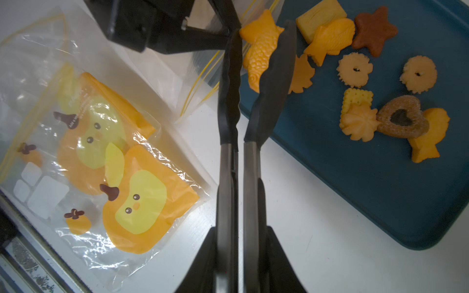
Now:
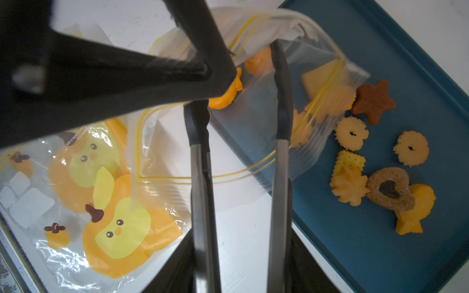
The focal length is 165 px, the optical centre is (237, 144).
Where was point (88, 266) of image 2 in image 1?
[113, 246]
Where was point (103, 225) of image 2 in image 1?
[121, 203]
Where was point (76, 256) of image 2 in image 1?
[99, 238]
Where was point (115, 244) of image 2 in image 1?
[135, 219]
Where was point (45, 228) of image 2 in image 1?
[64, 216]
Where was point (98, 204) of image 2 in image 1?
[112, 182]
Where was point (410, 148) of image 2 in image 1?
[418, 74]
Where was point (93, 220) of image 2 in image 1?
[110, 199]
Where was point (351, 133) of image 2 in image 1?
[355, 69]
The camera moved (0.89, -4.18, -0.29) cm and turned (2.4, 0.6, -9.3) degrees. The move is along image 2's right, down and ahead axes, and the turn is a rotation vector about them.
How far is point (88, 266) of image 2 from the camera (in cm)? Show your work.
Match in image 1: (113, 246)
Lens distortion: small, but non-square pixels can throw off triangulation
Depth ≈ 21.5 cm
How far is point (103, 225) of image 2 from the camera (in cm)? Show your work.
Match in image 1: (121, 203)
Lens distortion: small
Corrected for the turn = (121, 203) rotated by (-2.4, -0.6, 9.3) degrees = (108, 191)
Shift in y = 191 − 225 = -34 px
Pixels from centre = 191 − 144 = 47 px
Depth = (focal length × move down − pixels from centre × move ahead) ÷ shift = (165 × (-4.18) − 47 × (-0.29)) ÷ (-34) = (-689.7 − (-13.63)) ÷ (-34) = -676.07 ÷ (-34) = 19.9 cm
